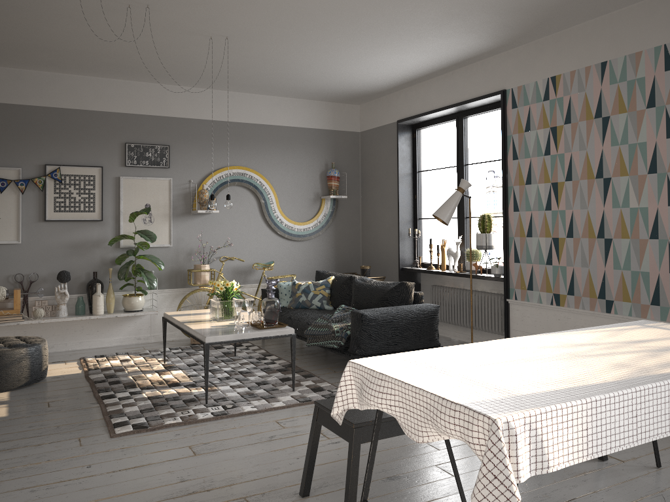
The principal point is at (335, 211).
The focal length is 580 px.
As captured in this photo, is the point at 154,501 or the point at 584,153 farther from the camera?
the point at 584,153

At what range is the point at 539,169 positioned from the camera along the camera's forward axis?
17.3 feet

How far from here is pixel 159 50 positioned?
5.49 m

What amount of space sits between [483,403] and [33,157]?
230 inches

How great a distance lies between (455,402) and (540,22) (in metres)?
4.03

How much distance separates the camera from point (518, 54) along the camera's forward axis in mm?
5486

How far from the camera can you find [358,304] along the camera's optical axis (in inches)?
228

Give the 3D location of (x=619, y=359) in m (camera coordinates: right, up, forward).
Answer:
(1.10, -0.57, 2.24)

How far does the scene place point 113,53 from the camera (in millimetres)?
5601

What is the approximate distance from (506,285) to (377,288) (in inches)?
48.7

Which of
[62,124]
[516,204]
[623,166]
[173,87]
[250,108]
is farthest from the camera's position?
[250,108]

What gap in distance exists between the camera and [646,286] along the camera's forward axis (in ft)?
14.3

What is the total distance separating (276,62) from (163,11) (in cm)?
160

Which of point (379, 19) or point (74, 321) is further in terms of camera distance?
point (74, 321)

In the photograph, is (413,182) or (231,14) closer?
(231,14)

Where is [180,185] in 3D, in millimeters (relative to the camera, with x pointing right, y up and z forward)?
(-1827, 303, 6864)

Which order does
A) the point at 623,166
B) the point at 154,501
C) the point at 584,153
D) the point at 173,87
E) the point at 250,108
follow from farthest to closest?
the point at 250,108
the point at 173,87
the point at 584,153
the point at 623,166
the point at 154,501

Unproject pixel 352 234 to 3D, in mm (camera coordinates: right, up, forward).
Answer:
(239, -324, 7963)

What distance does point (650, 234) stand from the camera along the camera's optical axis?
4325 millimetres

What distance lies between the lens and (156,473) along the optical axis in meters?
3.09

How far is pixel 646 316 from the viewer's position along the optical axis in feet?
14.3

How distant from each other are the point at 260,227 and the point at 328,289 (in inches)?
58.5

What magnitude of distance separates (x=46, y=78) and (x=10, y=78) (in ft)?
1.11
